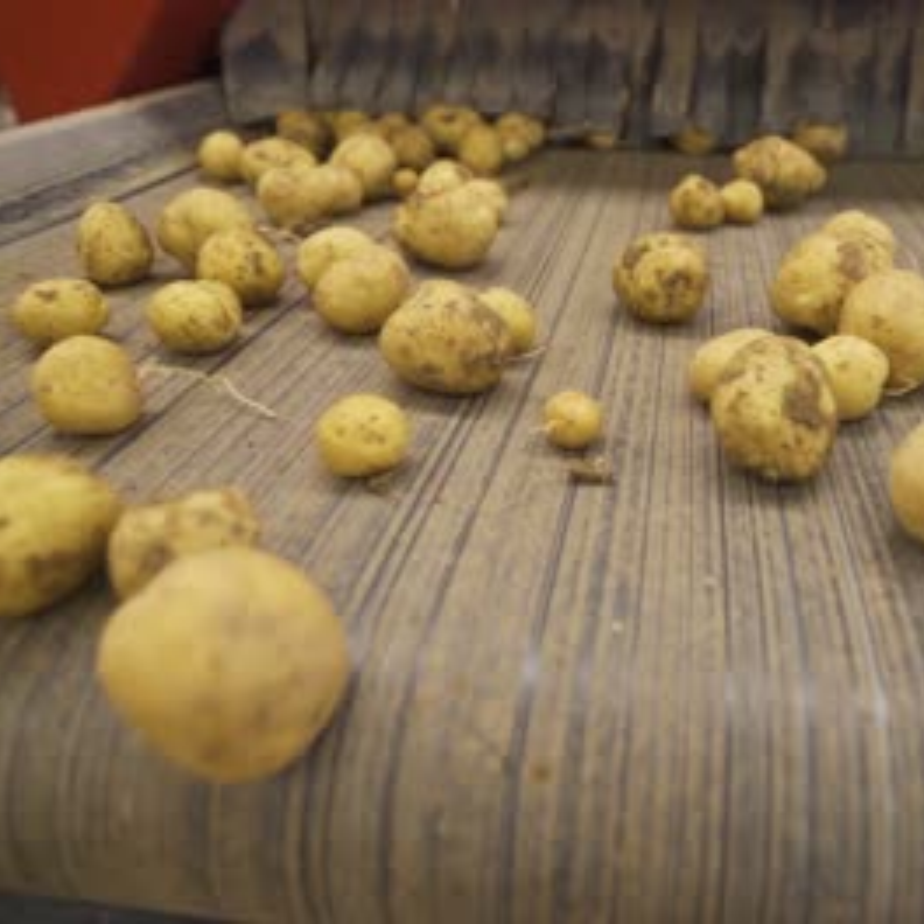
Query: open gripper how much for the potato at <225, 663> in inches? Number only.
Result: 2.7
Query: Depth comparison between the potato with dirt at <12, 533> and the potato at <225, 663>: which is farther?
Result: potato with dirt
Query: How far do you reckon the potato with dirt at <12, 533> is from the potato at <225, 663> in inches? Number only.
Result: 4.3
